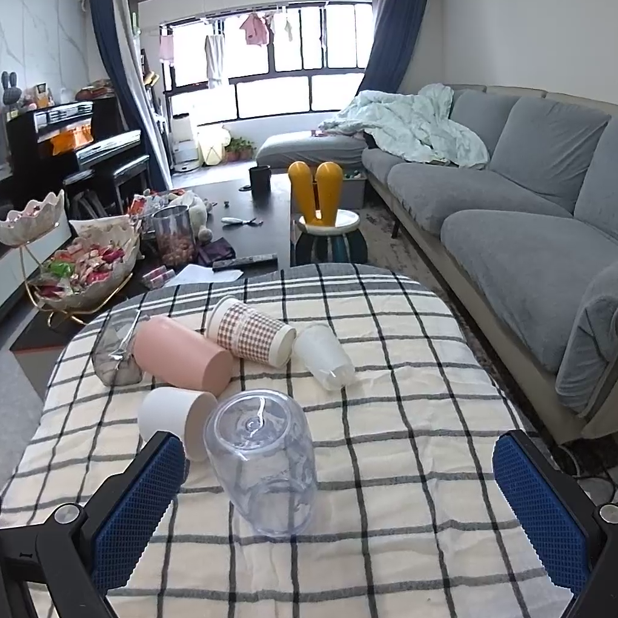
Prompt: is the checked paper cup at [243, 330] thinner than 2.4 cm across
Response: nope

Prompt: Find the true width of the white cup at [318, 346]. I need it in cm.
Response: Roughly 4.4 cm.

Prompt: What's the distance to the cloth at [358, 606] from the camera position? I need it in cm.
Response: That's 22.0 cm.

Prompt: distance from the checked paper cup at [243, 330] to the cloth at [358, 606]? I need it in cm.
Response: My estimate is 30.8 cm.

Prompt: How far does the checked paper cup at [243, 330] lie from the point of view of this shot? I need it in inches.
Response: About 16.4 in.

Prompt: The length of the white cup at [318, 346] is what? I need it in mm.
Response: Best guess, 77 mm.

